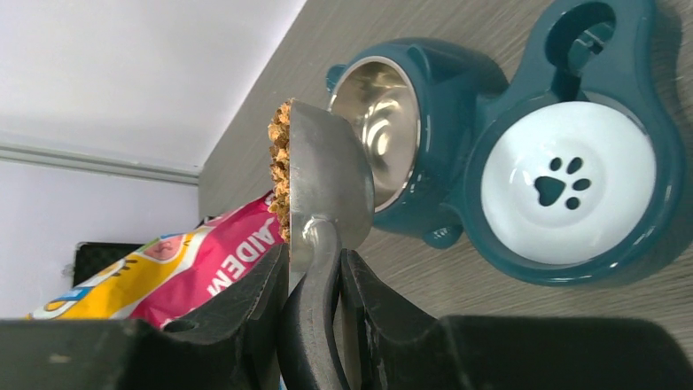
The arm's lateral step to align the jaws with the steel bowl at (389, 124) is 6.0 cm to the right.
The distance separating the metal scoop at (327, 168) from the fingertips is 4.2 cm.
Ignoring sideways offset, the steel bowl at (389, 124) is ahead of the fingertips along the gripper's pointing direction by 17.7 cm.
